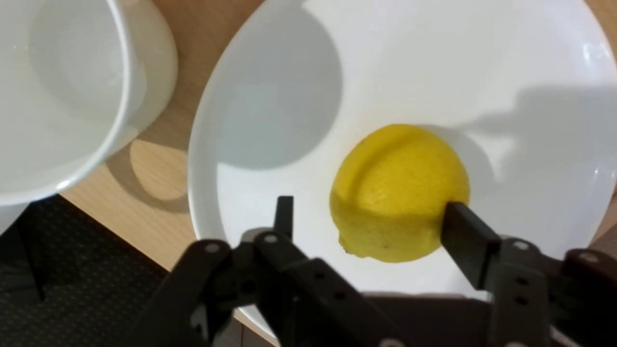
[request] Estimate the true distance between the lemon near (x=400, y=183) and the white plate near (x=481, y=53). Give it in m.
[reply] 0.097 m
[request] What's the actual width across the lemon? Give it in m.
[reply] 0.059 m
[request] Which would the camera see as farther away: the white plate or the lemon?
[reply] the white plate
